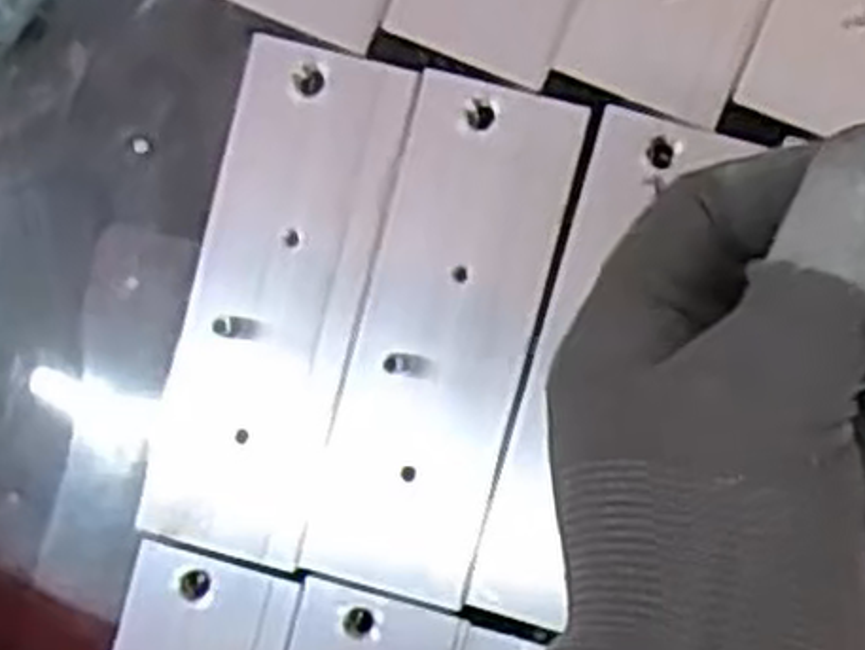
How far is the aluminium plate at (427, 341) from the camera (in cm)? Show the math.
Endpoints: (508, 88), (378, 591)
True span ≈ 12.5 cm
Span in the image = √((508 − 378)² + (591 − 88)²) = 520 px
Focal length ≈ 1410 px
Depth = focal length × true span / span in the image = 1410 × 12.5 / 520 = 33.9 cm
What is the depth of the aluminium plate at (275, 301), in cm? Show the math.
Endpoints: (336, 53), (210, 553)
True span ≈ 12.4 cm
Span in the image = √((336 − 210)² + (553 − 53)²) = 516 px
Depth = focal length × true span / span in the image = 1410 × 12.4 / 516 = 33.9 cm
